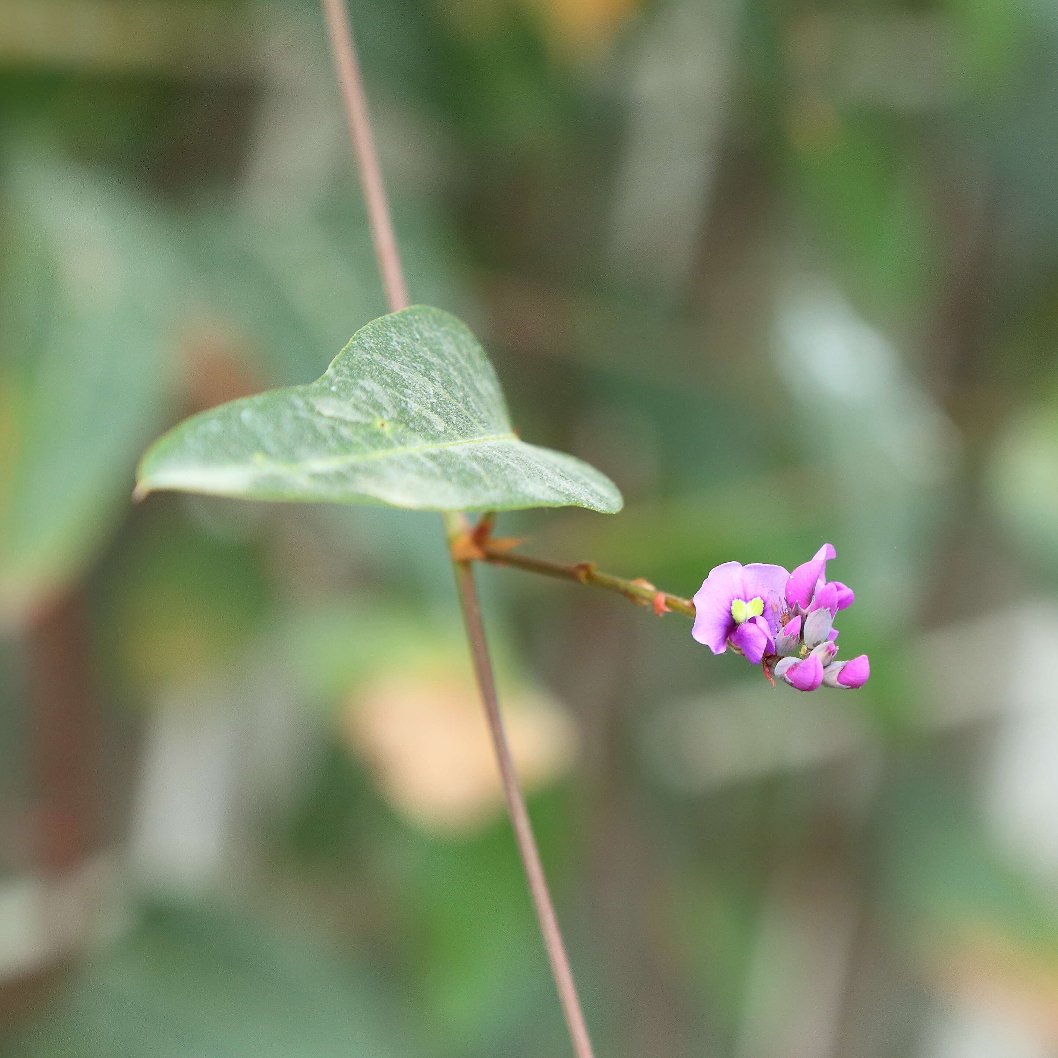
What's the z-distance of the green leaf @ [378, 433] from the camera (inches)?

Approx. 5.8 in

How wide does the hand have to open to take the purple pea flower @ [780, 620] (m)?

Approx. 0.013 m

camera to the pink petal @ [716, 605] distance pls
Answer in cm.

Approx. 15.7 cm

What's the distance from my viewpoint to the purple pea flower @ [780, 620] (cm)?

Approx. 16.3 cm

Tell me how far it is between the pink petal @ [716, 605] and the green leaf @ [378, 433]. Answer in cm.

Approx. 3.5 cm

